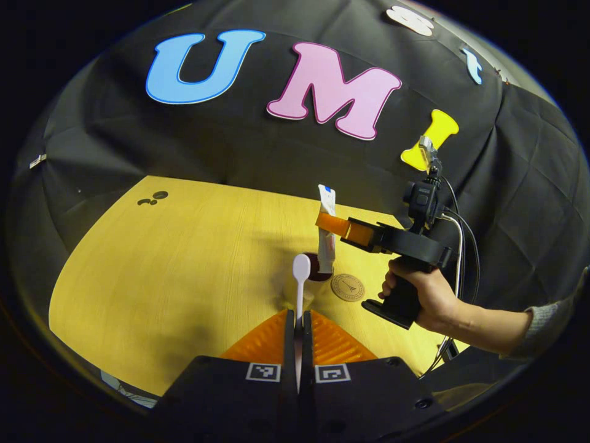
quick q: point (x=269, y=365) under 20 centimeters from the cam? Yes
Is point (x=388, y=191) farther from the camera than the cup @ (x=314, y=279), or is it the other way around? Point (x=388, y=191)
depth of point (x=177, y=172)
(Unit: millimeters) About 578 millimeters
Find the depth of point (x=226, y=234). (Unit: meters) About 0.483 meters
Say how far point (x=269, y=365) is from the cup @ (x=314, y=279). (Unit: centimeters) About 24.1 centimeters
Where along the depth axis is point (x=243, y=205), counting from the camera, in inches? About 24.1 inches
